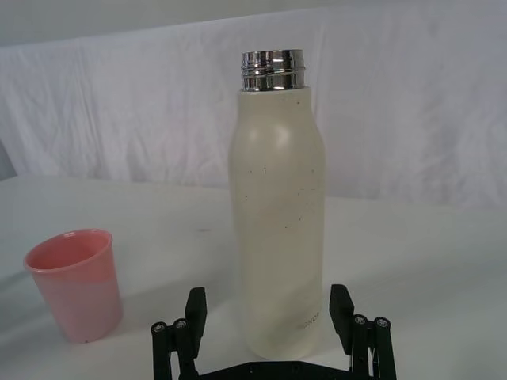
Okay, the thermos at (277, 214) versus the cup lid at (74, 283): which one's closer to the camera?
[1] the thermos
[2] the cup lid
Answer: [1]
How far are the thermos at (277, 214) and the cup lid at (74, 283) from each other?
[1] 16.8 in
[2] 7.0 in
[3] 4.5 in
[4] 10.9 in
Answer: [2]
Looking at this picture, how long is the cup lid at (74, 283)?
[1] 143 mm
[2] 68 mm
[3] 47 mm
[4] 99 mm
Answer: [4]
